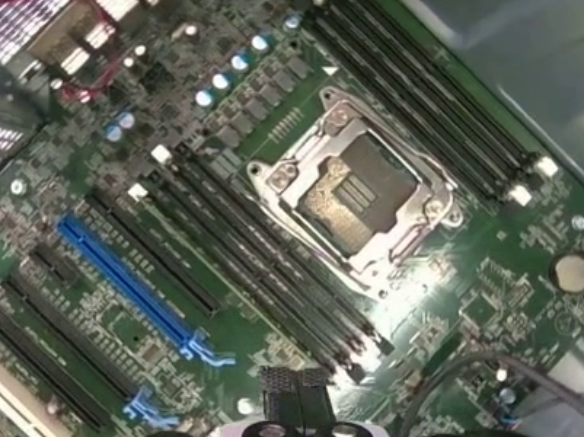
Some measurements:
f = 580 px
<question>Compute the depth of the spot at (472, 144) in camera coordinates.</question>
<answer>0.315 m</answer>
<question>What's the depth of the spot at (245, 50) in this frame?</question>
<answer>0.302 m</answer>
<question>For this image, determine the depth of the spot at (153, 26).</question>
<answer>0.297 m</answer>
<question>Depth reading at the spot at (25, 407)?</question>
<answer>0.288 m</answer>
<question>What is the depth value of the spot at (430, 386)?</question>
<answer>0.310 m</answer>
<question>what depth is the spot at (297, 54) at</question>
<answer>0.304 m</answer>
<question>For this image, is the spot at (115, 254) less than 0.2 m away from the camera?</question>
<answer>No</answer>
